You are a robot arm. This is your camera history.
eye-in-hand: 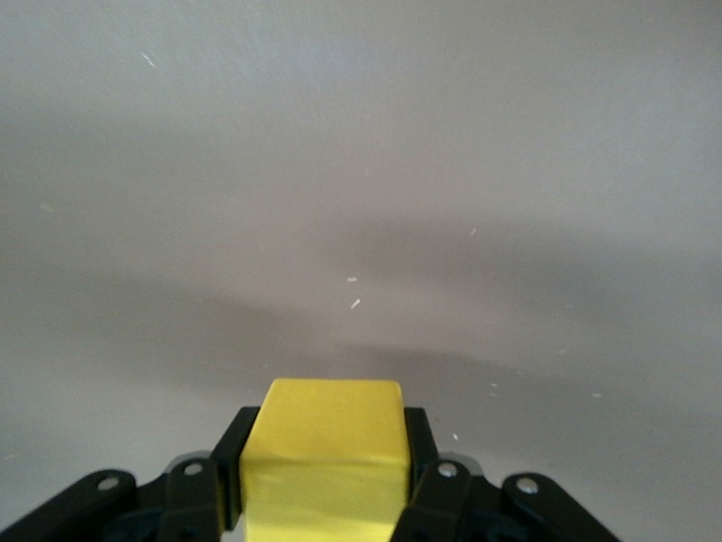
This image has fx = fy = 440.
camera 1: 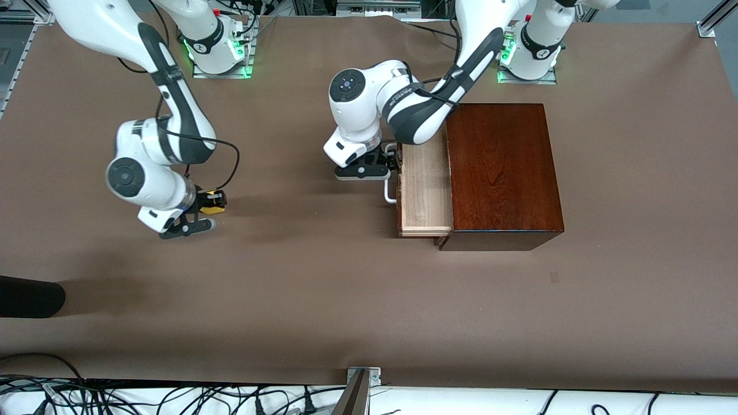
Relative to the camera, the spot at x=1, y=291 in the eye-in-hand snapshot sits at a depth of 0.244 m.
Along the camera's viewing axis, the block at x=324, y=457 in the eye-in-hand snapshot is 0.125 m out.
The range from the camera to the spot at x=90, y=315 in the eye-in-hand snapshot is 0.246 m.
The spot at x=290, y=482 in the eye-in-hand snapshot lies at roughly 0.125 m from the camera.
